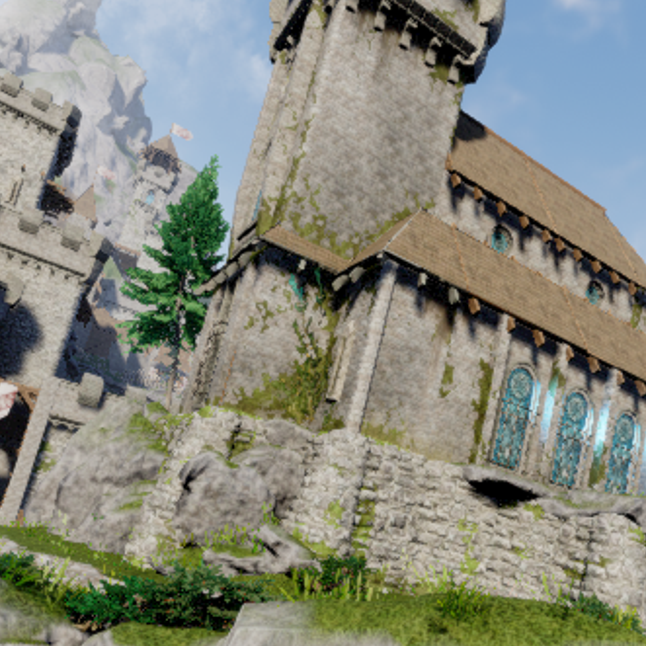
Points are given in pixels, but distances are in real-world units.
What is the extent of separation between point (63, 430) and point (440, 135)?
33730 mm

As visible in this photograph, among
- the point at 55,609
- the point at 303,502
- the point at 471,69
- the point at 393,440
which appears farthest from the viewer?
the point at 471,69

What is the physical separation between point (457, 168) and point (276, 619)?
21224 millimetres

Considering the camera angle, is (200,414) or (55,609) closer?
(55,609)

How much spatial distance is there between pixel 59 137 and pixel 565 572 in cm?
6543

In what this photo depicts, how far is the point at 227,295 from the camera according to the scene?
25022 millimetres

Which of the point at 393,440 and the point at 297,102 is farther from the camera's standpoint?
the point at 297,102

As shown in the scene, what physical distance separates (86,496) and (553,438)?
16.7m

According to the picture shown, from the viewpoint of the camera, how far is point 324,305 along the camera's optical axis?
22.6 metres

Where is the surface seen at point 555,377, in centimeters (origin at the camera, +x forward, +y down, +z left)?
(2253, 205, -871)

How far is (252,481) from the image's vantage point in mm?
17365

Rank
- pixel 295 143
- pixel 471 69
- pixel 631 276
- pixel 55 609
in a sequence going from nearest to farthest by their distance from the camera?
pixel 55 609, pixel 295 143, pixel 471 69, pixel 631 276

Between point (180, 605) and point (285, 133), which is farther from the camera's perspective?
point (285, 133)

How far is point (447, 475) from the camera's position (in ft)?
63.0

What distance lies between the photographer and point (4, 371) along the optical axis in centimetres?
5059

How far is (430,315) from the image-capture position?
2085 centimetres

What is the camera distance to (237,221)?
26.7 m

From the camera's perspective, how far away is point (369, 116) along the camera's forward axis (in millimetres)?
24887

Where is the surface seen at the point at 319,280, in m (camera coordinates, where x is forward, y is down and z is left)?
(22.47, -1.36, 0.04)

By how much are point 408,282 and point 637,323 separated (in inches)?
625

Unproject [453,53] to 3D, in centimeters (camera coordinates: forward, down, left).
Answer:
(2687, -1061, -543)

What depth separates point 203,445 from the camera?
18950 mm

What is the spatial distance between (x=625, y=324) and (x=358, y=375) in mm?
14983
